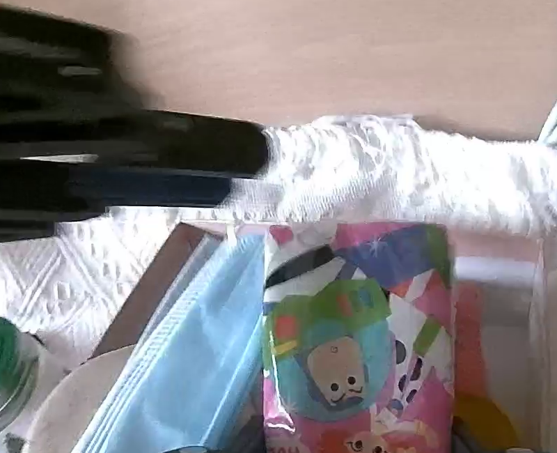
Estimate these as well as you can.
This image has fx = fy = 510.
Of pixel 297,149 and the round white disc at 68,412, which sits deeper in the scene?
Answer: That would be pixel 297,149.
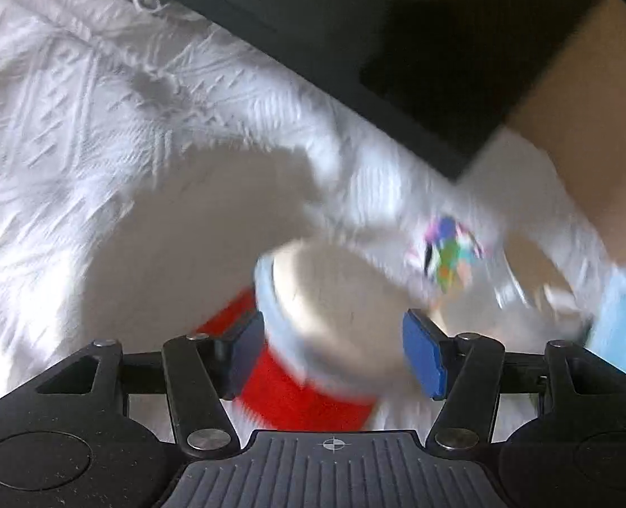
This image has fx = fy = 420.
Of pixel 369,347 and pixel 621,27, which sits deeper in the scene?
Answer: That would be pixel 621,27.
